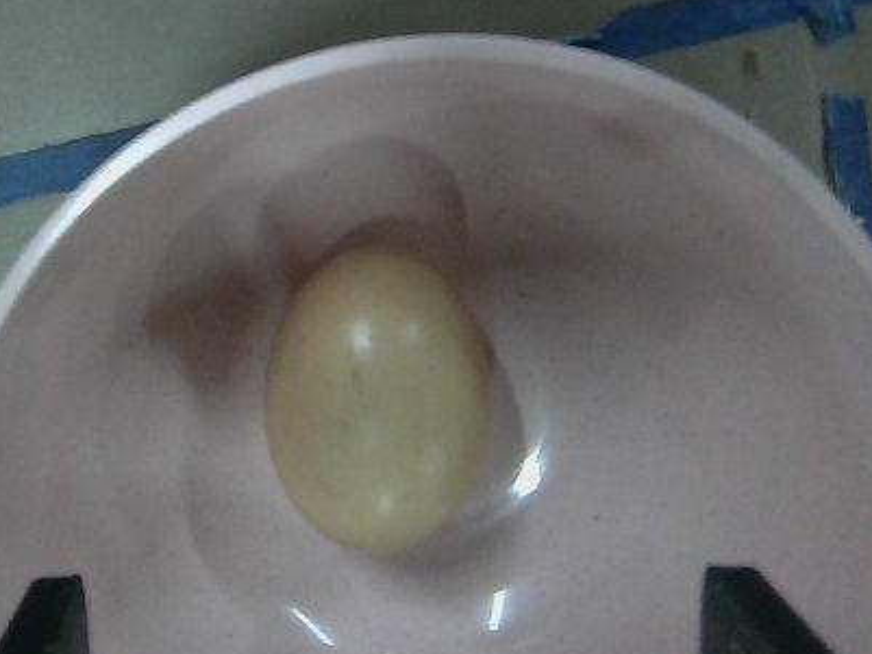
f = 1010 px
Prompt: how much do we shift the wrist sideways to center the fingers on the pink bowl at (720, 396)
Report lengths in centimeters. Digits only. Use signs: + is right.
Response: 6.4

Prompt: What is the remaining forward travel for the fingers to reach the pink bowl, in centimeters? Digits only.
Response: 2.9

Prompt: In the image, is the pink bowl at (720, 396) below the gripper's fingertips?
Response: no

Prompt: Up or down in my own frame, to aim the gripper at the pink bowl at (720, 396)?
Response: up

